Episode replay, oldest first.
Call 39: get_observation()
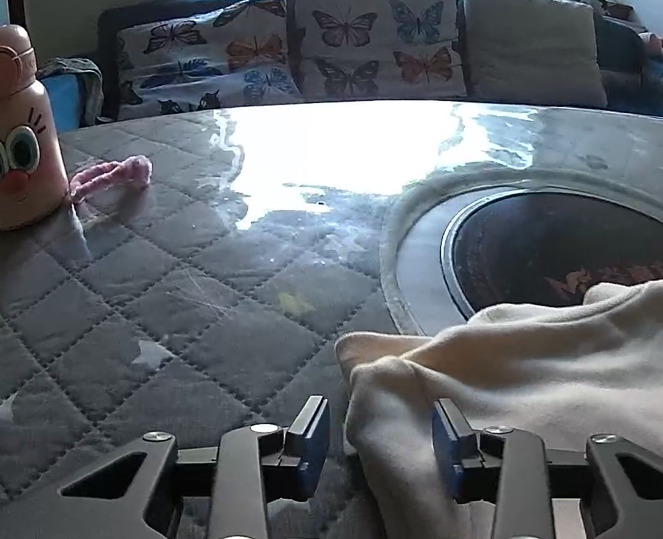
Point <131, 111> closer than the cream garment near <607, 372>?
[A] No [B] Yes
A

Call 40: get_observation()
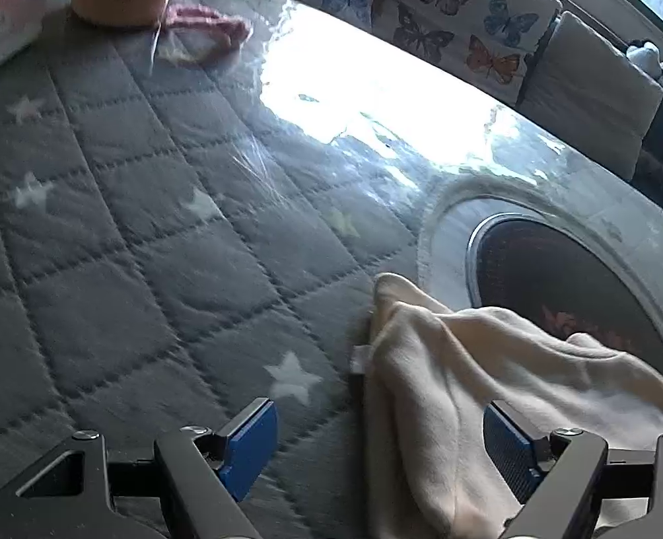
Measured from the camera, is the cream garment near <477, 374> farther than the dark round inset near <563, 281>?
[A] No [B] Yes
A

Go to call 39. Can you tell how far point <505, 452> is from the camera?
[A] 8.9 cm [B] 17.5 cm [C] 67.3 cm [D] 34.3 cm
A

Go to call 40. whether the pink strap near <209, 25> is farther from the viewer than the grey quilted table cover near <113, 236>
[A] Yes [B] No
A

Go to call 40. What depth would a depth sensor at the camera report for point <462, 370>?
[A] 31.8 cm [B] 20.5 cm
B

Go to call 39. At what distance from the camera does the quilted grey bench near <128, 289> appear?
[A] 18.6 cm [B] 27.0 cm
B

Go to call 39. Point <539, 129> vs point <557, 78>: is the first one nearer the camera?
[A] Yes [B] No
A

